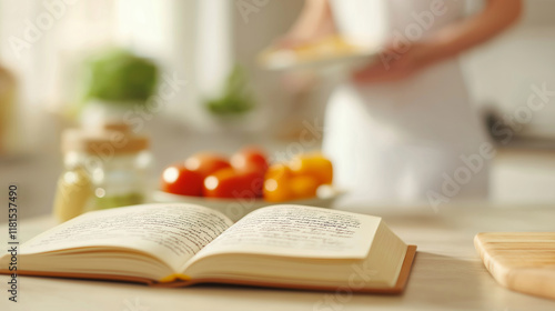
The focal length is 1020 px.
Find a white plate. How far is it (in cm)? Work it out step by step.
Location: (243, 204)
Endpoints: (154, 200), (341, 193)
Size in pixels = √((341 - 154)² + (200 - 193)²) = 187 px
Actual size ≈ 22.7 cm
Distance = focal length · actual size / size in pixels = 1020 · 22.7 / 187 = 123.8 cm
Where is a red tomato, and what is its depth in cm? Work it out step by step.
Location: (233, 184)
Endpoints: (204, 184), (263, 182)
Size in pixels = √((263 - 204)² + (184 - 182)²) = 59 px
Actual size ≈ 7.4 cm
Distance = focal length · actual size / size in pixels = 1020 · 7.4 / 59 = 127.9 cm
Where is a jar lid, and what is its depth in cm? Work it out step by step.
Location: (103, 141)
Endpoints: (62, 140), (148, 143)
Size in pixels = √((148 - 62)² + (143 - 140)²) = 86 px
Actual size ≈ 10.4 cm
Distance = focal length · actual size / size in pixels = 1020 · 10.4 / 86 = 123.3 cm
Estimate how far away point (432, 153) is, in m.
1.704
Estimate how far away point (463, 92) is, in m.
1.742
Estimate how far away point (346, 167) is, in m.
1.806
